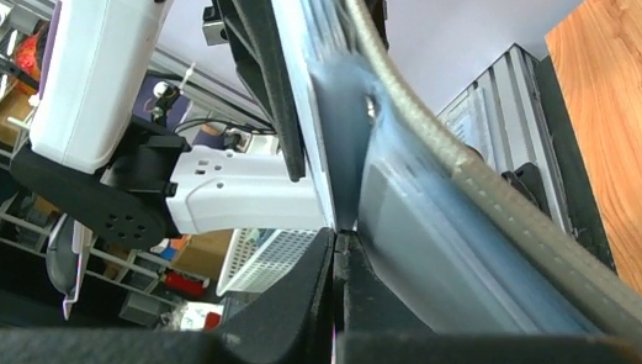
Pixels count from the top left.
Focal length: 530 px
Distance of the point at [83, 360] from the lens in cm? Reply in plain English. 3.4 centimeters.
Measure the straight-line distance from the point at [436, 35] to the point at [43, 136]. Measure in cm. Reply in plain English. 47.4 centimeters or so.
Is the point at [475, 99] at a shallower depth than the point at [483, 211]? No
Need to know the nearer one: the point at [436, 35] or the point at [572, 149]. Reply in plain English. It looks like the point at [572, 149] is nearer.
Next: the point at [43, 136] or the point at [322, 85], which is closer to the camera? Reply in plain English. Should be the point at [322, 85].
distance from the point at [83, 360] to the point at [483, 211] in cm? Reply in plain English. I'd say 6.7 centimeters.
